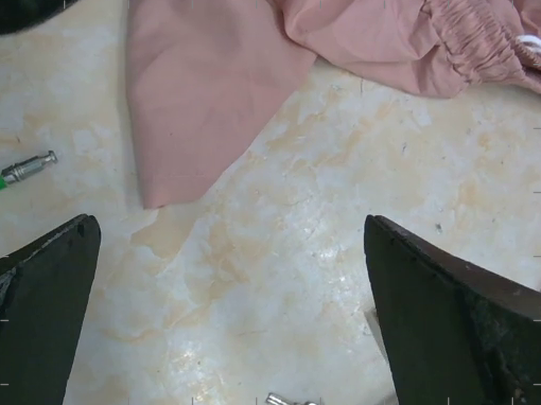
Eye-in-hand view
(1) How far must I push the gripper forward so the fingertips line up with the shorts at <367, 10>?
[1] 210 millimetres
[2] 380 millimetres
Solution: 1
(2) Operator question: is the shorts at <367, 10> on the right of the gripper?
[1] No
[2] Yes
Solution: 2
